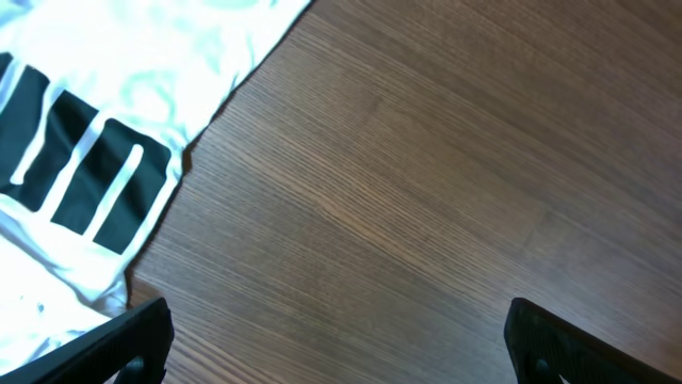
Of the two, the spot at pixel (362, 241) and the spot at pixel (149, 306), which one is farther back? The spot at pixel (362, 241)
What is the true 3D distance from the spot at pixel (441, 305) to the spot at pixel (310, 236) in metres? Approximately 0.12 m
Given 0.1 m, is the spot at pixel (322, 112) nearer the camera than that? Nope
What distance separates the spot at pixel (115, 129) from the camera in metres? Approximately 0.23 m
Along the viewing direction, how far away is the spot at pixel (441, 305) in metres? Approximately 0.27 m
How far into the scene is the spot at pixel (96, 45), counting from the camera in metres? Approximately 0.22 m
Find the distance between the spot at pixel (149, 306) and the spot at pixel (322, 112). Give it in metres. Approximately 0.20 m
